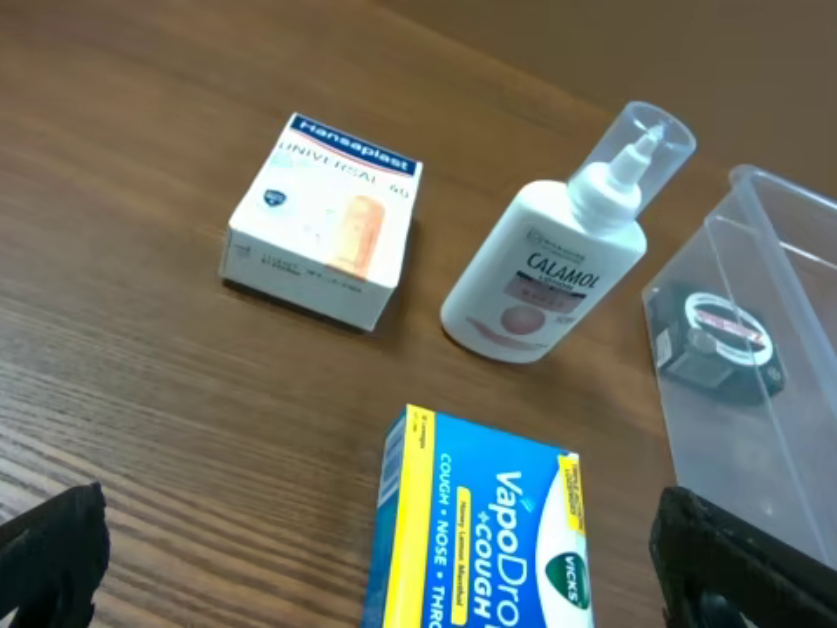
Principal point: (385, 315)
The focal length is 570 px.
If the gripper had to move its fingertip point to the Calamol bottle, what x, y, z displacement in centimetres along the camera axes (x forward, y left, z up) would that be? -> (14.4, -7.7, 6.1)
